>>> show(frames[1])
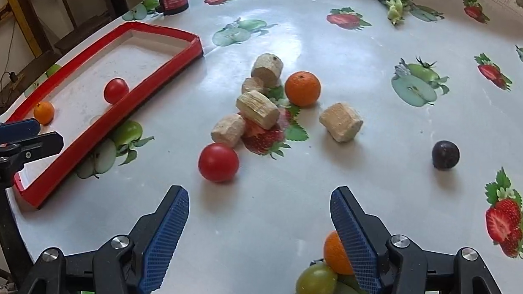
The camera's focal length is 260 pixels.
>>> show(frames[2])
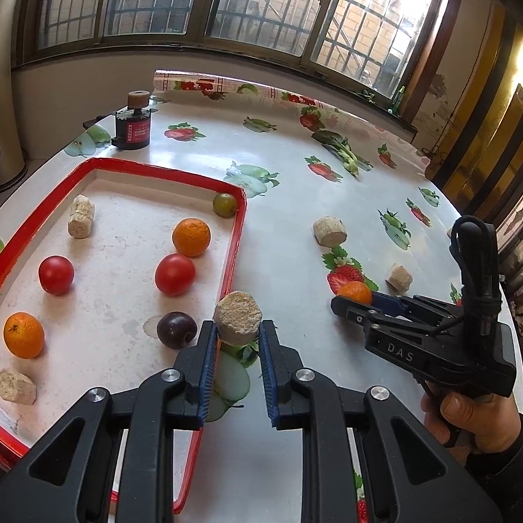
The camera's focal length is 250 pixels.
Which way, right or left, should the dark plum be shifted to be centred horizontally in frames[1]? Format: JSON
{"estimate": "left"}
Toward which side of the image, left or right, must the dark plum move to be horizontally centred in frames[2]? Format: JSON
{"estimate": "right"}
